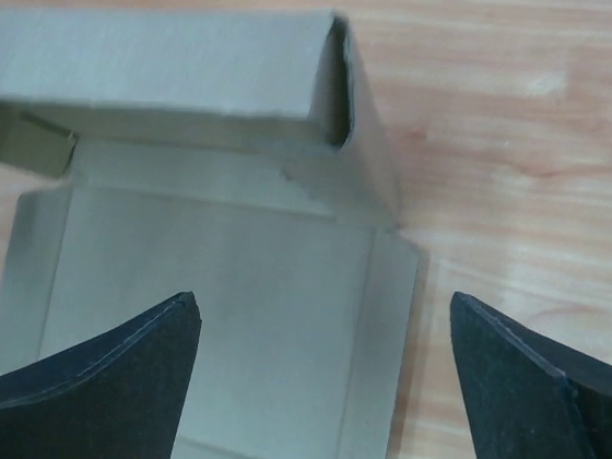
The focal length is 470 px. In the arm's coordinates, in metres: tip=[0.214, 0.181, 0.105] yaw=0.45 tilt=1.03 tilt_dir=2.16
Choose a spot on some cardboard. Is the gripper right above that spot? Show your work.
Cardboard: pixel (198, 115)
Spot straight below the gripper: (357, 308)
Offset right in the picture ≈ -0.021 m
Offset up in the picture ≈ 0.051 m
Picture right, in the arm's axes = (cos(yaw), sin(yaw)) = (cos(0.45), sin(0.45)) = (0.900, 0.435)
Picture up, in the arm's axes = (-sin(yaw), cos(yaw)) = (-0.435, 0.900)
Move = offset right × picture right + offset up × picture up = -0.021 × (0.900, 0.435) + 0.051 × (-0.435, 0.900) = (-0.041, 0.037) m
Target = tip + move = (0.214, 0.181) + (-0.041, 0.037) = (0.173, 0.218) m
Length of the move = √((-0.041)² + 0.037²) = 0.055 m
Lined up (within 0.02 m)? 0.055 ≥ 0.02, so no
